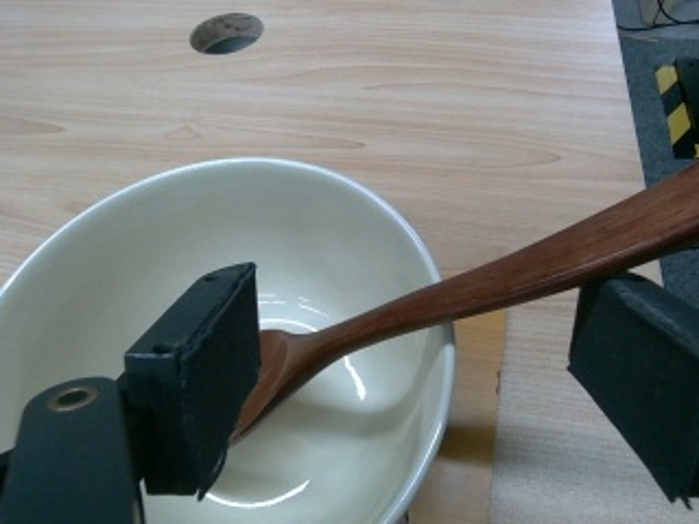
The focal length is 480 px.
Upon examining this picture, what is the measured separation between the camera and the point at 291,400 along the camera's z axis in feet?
0.57

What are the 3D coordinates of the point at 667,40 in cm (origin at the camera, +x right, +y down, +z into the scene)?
(85.0, -59.3, 121.4)

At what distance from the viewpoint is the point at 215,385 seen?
0.08 meters

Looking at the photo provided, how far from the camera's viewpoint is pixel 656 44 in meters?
1.21

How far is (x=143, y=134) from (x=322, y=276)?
16.7 cm

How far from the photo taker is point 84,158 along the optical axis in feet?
0.87

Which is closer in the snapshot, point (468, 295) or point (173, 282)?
point (468, 295)

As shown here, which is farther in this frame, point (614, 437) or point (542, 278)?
point (614, 437)

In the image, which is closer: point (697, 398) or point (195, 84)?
point (697, 398)

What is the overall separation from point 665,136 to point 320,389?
3.831 ft

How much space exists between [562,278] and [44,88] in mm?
341

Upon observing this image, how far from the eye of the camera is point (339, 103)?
26.8 cm

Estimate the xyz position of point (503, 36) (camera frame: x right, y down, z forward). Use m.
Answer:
(0.096, -0.140, 0.288)

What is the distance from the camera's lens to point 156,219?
15.3 centimetres

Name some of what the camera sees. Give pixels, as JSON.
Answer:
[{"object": "wooden spoon", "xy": [523, 267]}]

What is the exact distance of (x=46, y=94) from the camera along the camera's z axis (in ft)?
0.99

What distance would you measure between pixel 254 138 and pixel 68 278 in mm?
140

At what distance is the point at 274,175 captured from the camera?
0.488 ft
